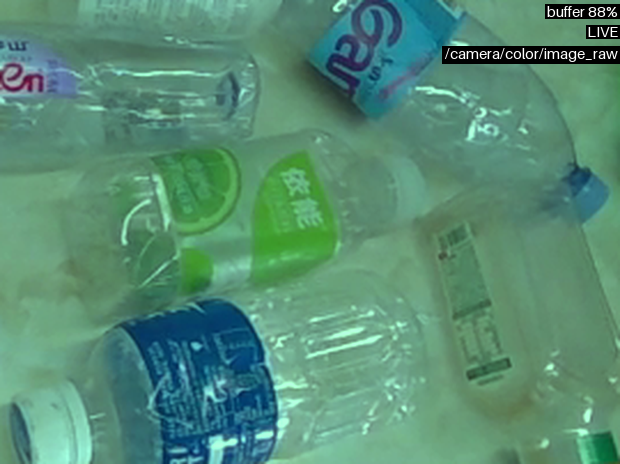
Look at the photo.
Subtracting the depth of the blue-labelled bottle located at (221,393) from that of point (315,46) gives 5.0 inches.
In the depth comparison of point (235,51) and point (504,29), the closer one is point (235,51).
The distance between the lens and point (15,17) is 14.5 inches.
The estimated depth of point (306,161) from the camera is 15.2 inches.
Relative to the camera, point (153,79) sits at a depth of 14.6 inches.
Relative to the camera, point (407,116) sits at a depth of 18.2 inches.
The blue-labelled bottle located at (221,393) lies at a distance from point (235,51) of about 6.0 inches.
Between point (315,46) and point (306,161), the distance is 3.5 inches.
